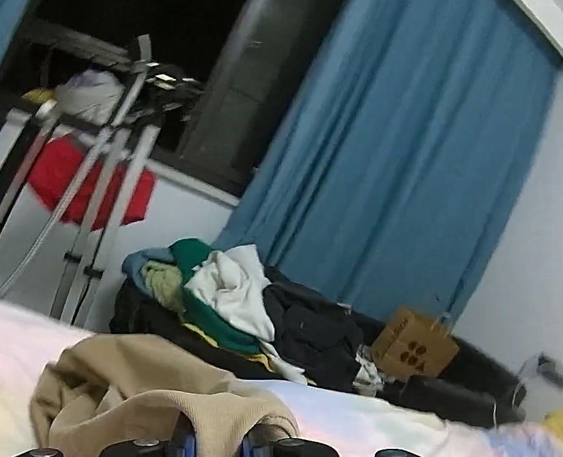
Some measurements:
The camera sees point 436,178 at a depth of 2.0 meters.
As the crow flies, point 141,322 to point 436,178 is 1.4 meters.
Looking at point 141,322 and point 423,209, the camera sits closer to point 141,322.
